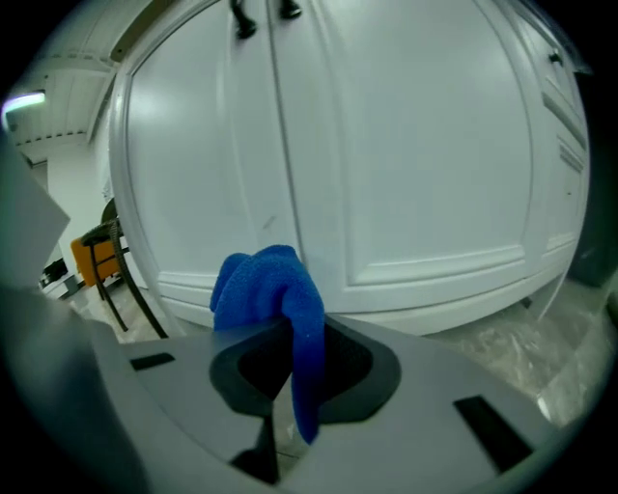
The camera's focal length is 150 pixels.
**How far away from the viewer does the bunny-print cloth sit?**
I don't see any bunny-print cloth in this image.

**What's the distance from my viewpoint to the blue cloth?**
~0.09 m

